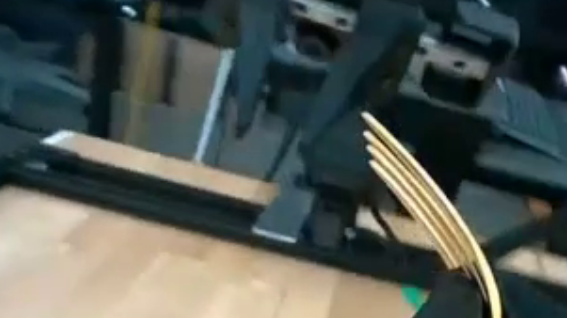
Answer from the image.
**Give me the range from the camera to the gold fork at (421, 200). [mm]**
106 millimeters from the camera.

**Give me the range from the camera to pixel (178, 47). [mm]**
3506 millimeters from the camera.

**Give me the range from the camera to pixel (12, 15). [mm]**
3065 millimeters from the camera.

**Give me the range from the camera to pixel (332, 151). [mm]**
649 millimeters from the camera.

**Give me the range from the camera to pixel (117, 196). [mm]**
748 millimeters from the camera.

**Give me the range from the camera to pixel (80, 296). [mm]**
590 millimeters from the camera.

